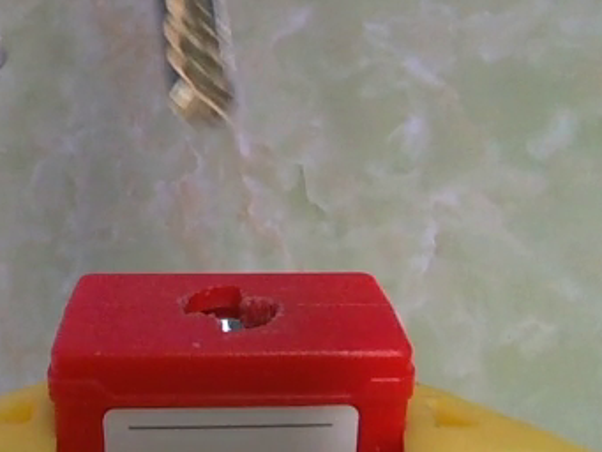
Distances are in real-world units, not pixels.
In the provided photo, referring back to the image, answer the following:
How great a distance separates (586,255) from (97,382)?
0.24m

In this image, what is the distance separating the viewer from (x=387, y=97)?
32.2cm

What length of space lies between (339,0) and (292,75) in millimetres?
48

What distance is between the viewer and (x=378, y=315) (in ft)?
0.26

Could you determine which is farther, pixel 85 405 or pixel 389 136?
pixel 389 136

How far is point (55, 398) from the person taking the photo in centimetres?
7.1

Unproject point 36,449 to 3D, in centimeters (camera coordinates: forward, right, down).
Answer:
(7.1, -2.7, 2.3)

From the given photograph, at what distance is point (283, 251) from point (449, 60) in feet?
0.38

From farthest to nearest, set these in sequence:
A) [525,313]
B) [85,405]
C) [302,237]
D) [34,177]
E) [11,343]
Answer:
[34,177]
[11,343]
[302,237]
[525,313]
[85,405]

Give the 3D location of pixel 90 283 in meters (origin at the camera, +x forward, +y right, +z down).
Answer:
(0.085, -0.026, 0.007)

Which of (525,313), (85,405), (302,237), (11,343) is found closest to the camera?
(85,405)

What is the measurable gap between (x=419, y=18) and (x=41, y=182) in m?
0.21

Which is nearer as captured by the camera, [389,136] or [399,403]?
[399,403]

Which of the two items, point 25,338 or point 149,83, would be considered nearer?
point 25,338

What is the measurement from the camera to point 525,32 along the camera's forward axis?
31.5 centimetres

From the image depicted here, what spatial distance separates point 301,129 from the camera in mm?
328

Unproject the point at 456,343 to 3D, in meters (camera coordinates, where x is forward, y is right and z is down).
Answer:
(0.277, 0.058, 0.044)

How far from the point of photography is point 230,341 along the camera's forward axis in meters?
0.07

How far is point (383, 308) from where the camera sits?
0.08 m

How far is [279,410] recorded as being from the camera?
0.242 ft

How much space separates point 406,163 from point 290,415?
0.797 ft

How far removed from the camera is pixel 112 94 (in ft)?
1.21

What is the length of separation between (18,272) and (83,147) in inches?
2.90
